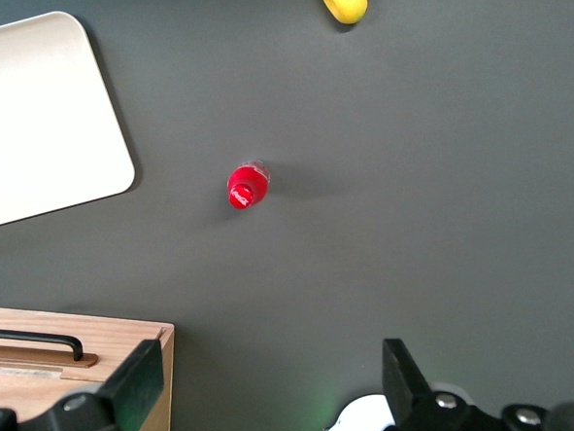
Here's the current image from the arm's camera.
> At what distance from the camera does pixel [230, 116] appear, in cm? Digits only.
56.6
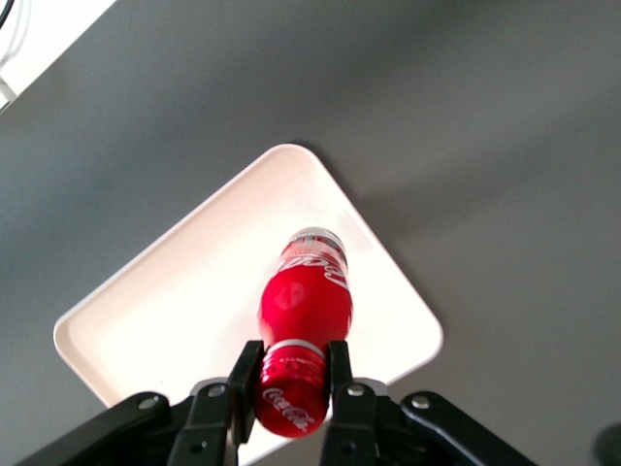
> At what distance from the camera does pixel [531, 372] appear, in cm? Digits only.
37.3
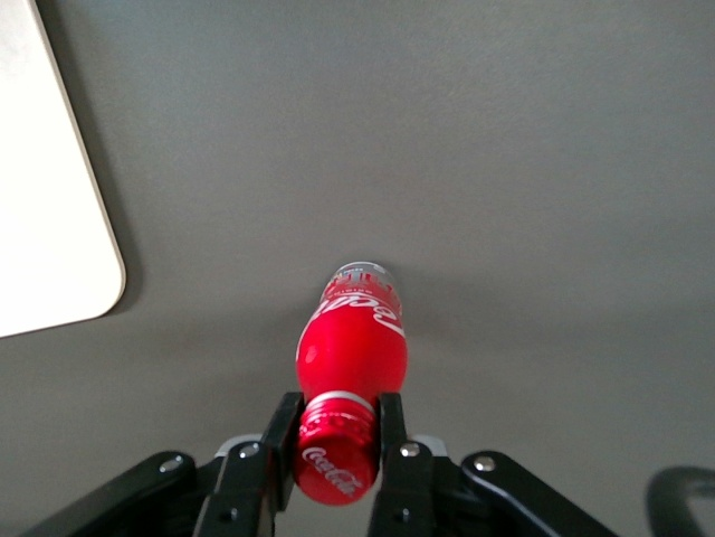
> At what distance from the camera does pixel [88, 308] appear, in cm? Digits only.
31.6
